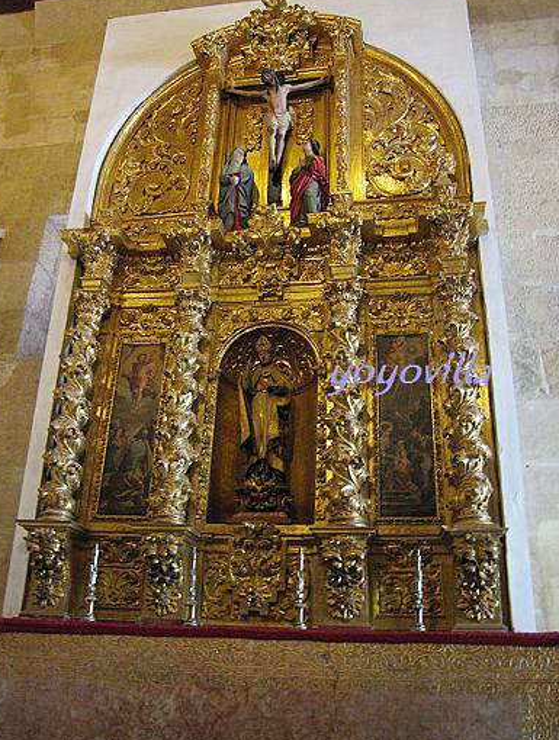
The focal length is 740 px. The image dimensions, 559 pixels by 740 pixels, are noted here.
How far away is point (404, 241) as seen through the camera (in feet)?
22.1

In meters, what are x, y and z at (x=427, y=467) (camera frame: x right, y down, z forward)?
(1.17, 0.77, 5.83)

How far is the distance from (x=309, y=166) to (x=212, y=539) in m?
3.60

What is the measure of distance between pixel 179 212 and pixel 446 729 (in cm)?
517

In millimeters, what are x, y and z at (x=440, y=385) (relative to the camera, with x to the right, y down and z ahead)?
(1320, 125, 6051)

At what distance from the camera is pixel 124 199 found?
7435mm

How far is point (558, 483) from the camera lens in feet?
19.2

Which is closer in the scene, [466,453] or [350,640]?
[350,640]

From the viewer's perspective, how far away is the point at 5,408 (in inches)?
277

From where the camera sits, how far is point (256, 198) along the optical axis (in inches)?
284

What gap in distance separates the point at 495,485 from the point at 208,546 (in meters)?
2.29

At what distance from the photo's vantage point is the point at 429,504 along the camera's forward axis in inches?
225

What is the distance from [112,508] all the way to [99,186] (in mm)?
3269

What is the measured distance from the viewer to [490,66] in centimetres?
761

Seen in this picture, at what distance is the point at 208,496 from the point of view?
609 centimetres

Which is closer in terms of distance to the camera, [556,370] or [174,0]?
[556,370]

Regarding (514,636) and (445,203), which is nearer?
(514,636)

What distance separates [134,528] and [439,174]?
415cm

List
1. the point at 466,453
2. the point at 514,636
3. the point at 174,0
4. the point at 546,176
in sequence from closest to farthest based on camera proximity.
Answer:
the point at 514,636 → the point at 466,453 → the point at 546,176 → the point at 174,0

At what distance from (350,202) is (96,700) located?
4591mm

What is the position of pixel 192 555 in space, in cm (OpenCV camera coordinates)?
(-68, 145, 581)

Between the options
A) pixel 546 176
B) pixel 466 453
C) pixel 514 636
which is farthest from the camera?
pixel 546 176

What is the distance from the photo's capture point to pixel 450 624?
209 inches
